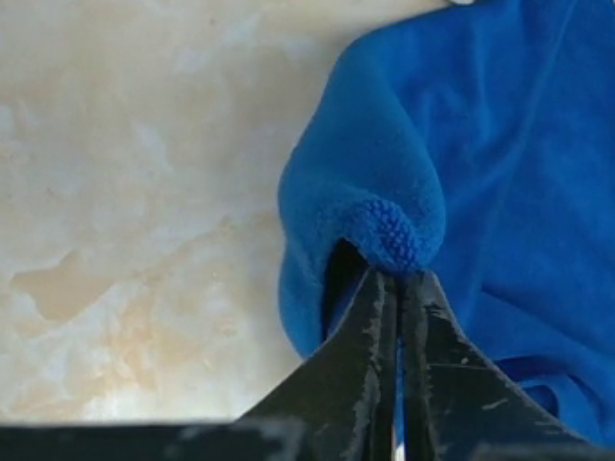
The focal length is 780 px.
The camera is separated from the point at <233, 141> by 39.1 cm.
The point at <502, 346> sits 41.4 cm from the camera.
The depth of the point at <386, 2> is 41.4 cm.
